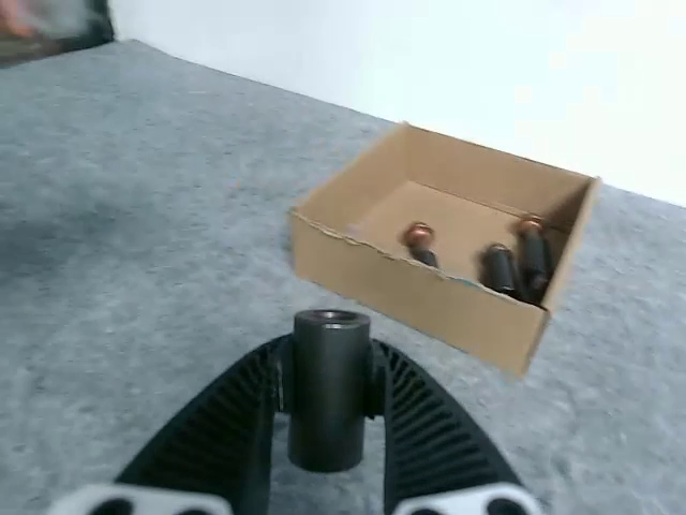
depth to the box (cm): 27
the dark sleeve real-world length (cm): 4
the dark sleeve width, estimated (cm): 2
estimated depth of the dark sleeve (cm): 11
